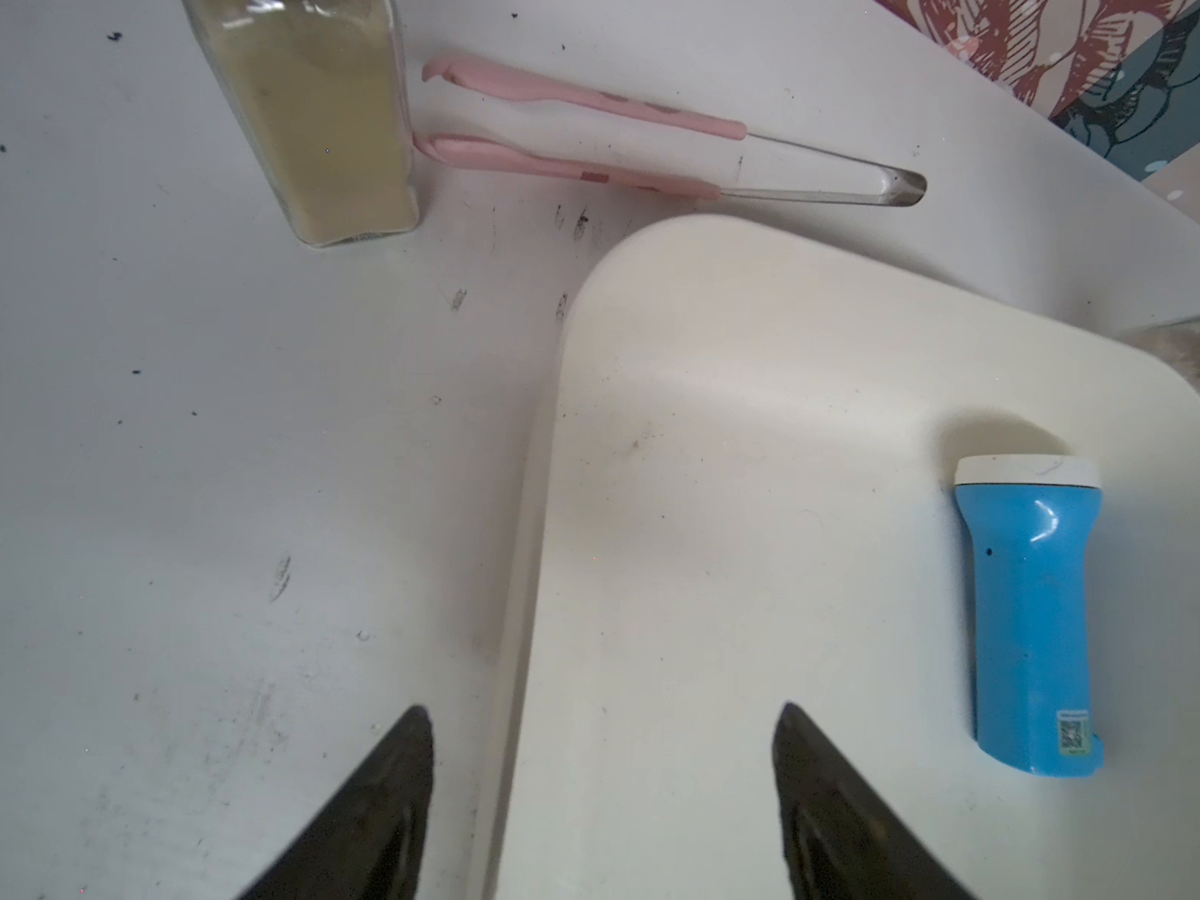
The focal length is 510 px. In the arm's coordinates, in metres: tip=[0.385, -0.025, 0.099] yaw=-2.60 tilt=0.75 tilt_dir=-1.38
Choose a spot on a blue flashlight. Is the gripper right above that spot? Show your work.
Blue flashlight: pixel (1030, 501)
Going straight down, the gripper lands at: (527, 654)
Gap right in the image ~ 0.192 m
Gap up in the image ~ 0.049 m
Image right, in the arm's axes = (cos(yaw), sin(yaw)) = (cos(-2.60), sin(-2.60)) = (-0.857, -0.516)
Image up, in the arm's axes = (-sin(yaw), cos(yaw)) = (0.516, -0.857)
Move = gap right * image right + gap up * image up = 0.192 * (-0.857, -0.516) + 0.049 * (0.516, -0.857) = (-0.139, -0.141) m
Target = tip + move = (0.385, -0.025) + (-0.139, -0.141) = (0.246, -0.166) m
Length of the move = sqrt((-0.139)**2 + (-0.141)**2) = 0.198 m
Lined up (within 0.02 m)? 0.198 >= 0.02, so no
